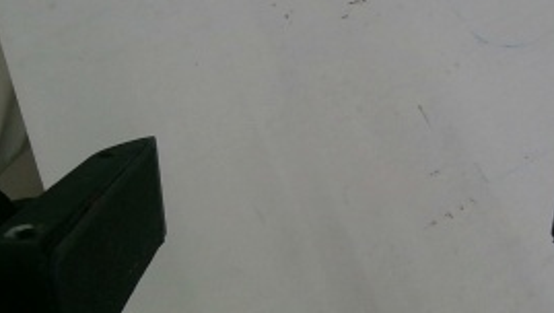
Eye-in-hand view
Measured from the camera, the point at [281, 118] is 29.3 cm away.
A straight line from the point at [106, 101] to the point at [414, 108] would be 20.4 cm long.
The point at [328, 176] has a depth from the camera of 28.0 cm.
From the viewpoint of this photo, the point at [268, 299] is 26.2 cm away.
Measured in 3D, the distance from the point at [326, 169] to the point at [174, 219] is 9.7 cm.
The point at [106, 101] appears at a camera distance of 30.3 cm.
The photo places the point at [414, 108] at a depth of 28.9 cm.
